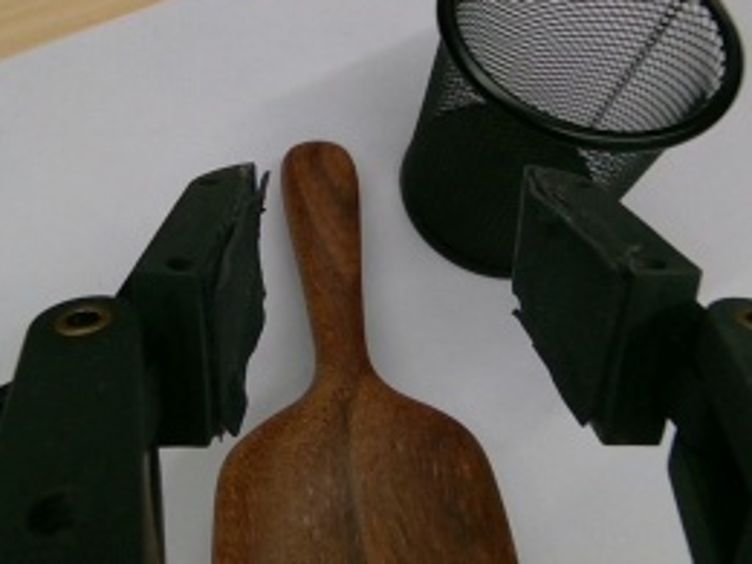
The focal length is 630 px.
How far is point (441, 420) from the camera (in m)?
0.188
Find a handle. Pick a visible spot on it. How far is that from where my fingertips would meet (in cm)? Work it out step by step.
Where the fingertips would meet: at (406, 228), depth ≈ 11.2 cm
Handle: at (316, 166), depth ≈ 24.3 cm
Forward = object depth − fingertip depth = 24.3 − 11.2 = 13.1 cm
Right of the fingertips ≈ -2.3 cm
Down from the fingertips ≈ -2.2 cm
Total distance = √(forward² + right² + down²) = √(13.1² + (-2.3)² + (-2.2)²) = 13.5 cm
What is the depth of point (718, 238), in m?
0.266
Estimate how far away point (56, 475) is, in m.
0.054
